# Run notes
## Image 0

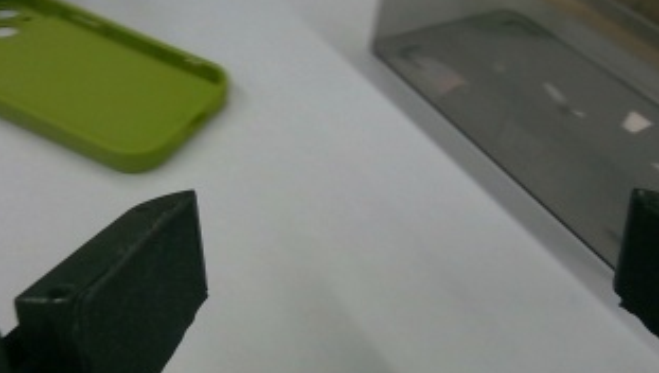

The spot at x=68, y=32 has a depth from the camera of 26.0 cm.
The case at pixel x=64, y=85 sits 23.3 cm from the camera.
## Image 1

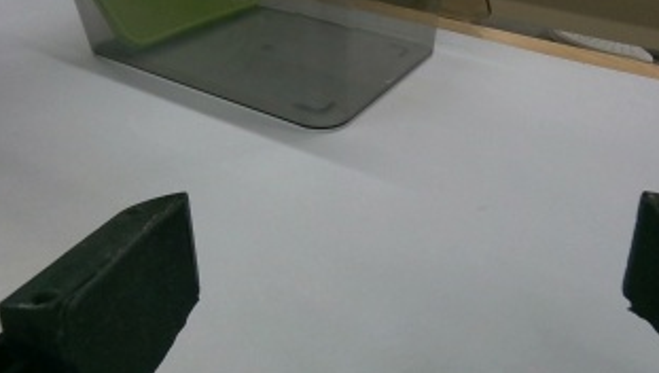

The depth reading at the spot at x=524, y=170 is 24.1 cm.
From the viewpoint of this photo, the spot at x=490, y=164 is 24.6 cm away.
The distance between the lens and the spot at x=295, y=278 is 18.6 cm.
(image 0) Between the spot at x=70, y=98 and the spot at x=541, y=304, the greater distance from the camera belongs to the spot at x=70, y=98.
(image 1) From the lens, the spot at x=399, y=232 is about 20.6 cm away.
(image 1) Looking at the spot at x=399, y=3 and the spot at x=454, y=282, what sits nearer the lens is the spot at x=454, y=282.
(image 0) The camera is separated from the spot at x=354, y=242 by 19.5 cm.
